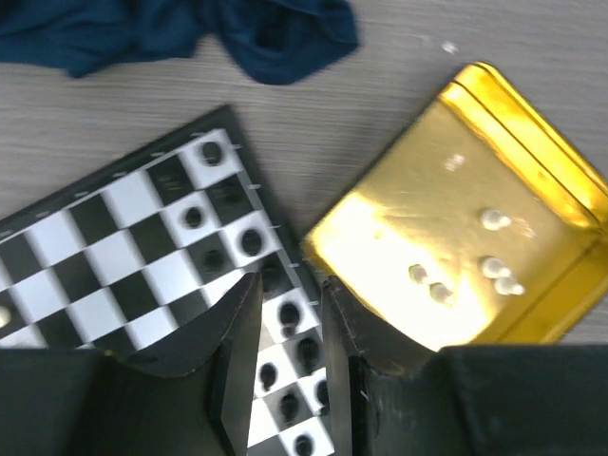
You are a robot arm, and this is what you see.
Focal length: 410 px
Camera distance of the point at x=137, y=187? In inches, please. Just the number. -> 11.6
Camera distance of the point at x=435, y=197? In inches, please. Just the number. -> 12.2
Camera distance of the point at x=518, y=352? In inches, please. Just the number. -> 1.3
